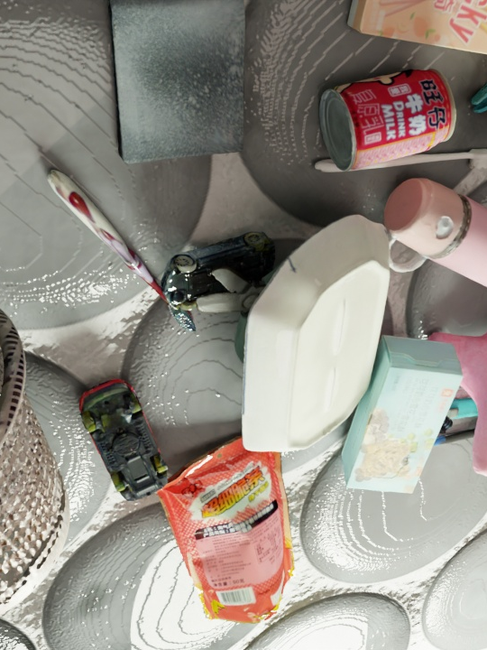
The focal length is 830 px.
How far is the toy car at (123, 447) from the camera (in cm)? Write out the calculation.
Edge pixels: (97, 385), (152, 493)
Physical size across the line of sight ≈ 10.8 cm
Size in the image = √((152 - 97)² + (493 - 385)²) = 121 px
Depth = focal length · physical size / size in the image = 830 · 10.8 / 121 = 74.1 cm
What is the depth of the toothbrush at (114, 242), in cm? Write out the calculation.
Edge pixels: (48, 170), (168, 301)
Physical size across the line of sight ≈ 14.3 cm
Size in the image = √((168 - 48)² + (301 - 170)²) = 178 px
Depth = focal length · physical size / size in the image = 830 · 14.3 / 178 = 66.7 cm
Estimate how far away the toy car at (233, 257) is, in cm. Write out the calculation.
Edge pixels: (161, 285), (275, 250)
Physical size across the line of sight ≈ 10.0 cm
Size in the image = √((275 - 161)² + (285 - 250)²) = 119 px
Depth = focal length · physical size / size in the image = 830 · 10.0 / 119 = 69.7 cm
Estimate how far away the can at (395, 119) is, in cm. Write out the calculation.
Edge pixels: (321, 135), (453, 100)
Physical size across the line of sight ≈ 11.0 cm
Size in the image = √((453 - 321)² + (135 - 100)²) = 137 px
Depth = focal length · physical size / size in the image = 830 · 11.0 / 137 = 66.6 cm
